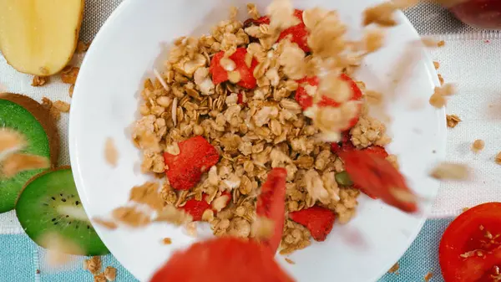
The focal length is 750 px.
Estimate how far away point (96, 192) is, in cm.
32.3
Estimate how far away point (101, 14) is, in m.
0.36
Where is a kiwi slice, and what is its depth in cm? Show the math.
Position in the image: (57, 212)
Edge pixels: (27, 182), (99, 254)
Size in the image = √((99 − 27)² + (254 − 182)²) = 102 px
Real size ≈ 5.0 cm
Depth = focal length × real size ÷ size in the image = 750 × 5.0 ÷ 102 = 36.8 cm
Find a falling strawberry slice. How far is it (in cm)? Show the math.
Position in the image: (274, 204)
Edge pixels: (272, 253), (275, 168)
Size in the image = √((275 − 272)² + (253 − 168)²) = 85 px
Real size ≈ 3.7 cm
Depth = focal length × real size ÷ size in the image = 750 × 3.7 ÷ 85 = 32.6 cm
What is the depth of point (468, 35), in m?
0.36
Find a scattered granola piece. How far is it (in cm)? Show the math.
Position in the image: (450, 171)
Edge pixels: (431, 172), (468, 171)
Size in the image = √((468 − 431)² + (172 − 171)²) = 37 px
Real size ≈ 1.7 cm
Depth = focal length × real size ÷ size in the image = 750 × 1.7 ÷ 37 = 34.5 cm
